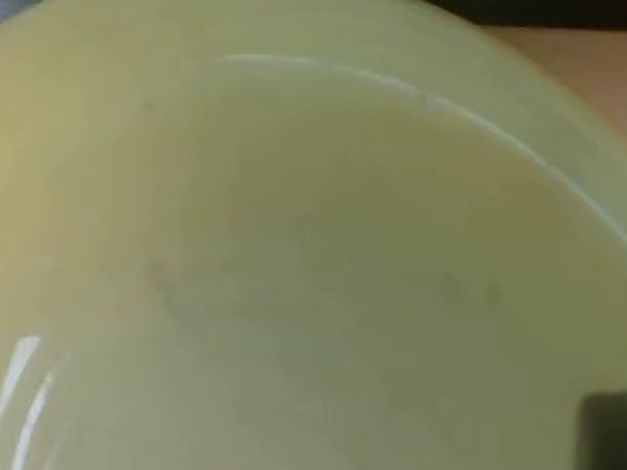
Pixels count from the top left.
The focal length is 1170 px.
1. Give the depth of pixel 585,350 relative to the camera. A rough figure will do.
17 centimetres
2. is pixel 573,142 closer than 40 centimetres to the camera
yes
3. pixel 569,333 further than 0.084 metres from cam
yes
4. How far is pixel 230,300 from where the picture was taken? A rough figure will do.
20 centimetres
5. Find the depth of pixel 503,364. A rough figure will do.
17 centimetres
